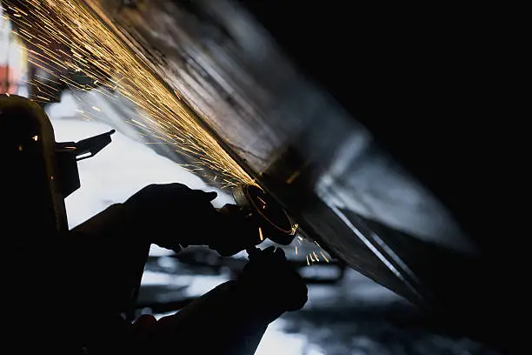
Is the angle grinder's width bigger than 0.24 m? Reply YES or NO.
NO
